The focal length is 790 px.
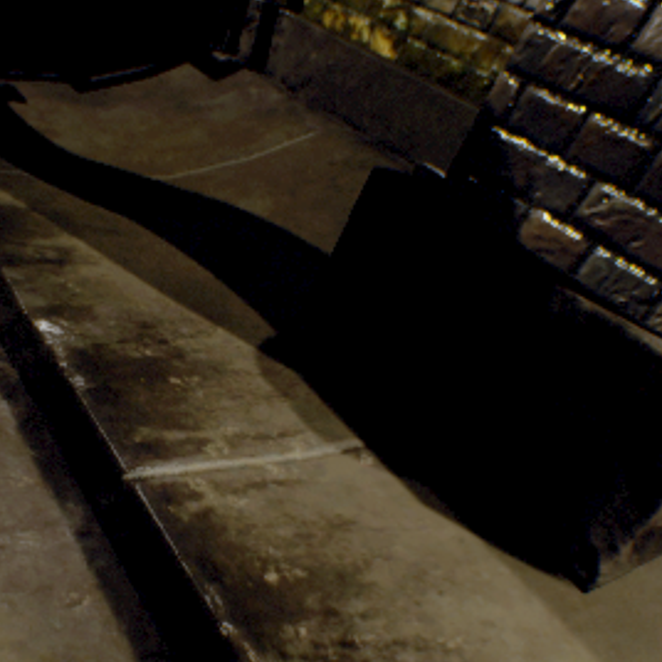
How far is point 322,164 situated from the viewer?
2.58 meters

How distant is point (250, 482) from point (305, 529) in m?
0.12

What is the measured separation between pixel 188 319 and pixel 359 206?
17.7 inches

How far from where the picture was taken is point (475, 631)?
4.08ft

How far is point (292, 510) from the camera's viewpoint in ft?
4.33

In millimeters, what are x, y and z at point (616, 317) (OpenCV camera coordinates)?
(452, -13, 1440)

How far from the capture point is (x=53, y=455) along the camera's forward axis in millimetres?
1366

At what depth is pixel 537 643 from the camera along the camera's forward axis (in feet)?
4.16

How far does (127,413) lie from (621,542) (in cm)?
84

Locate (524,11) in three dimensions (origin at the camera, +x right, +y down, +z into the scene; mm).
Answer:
(522, -907, 2532)

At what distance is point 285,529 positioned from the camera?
1.27 m

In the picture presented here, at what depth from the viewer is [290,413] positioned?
1581mm

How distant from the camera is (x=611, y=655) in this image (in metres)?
1.30

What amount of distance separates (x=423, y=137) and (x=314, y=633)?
1849mm

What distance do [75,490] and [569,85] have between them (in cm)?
117

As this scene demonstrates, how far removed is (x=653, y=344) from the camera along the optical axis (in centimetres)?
138

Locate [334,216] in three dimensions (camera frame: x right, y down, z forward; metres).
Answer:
(-0.01, -0.32, 2.36)
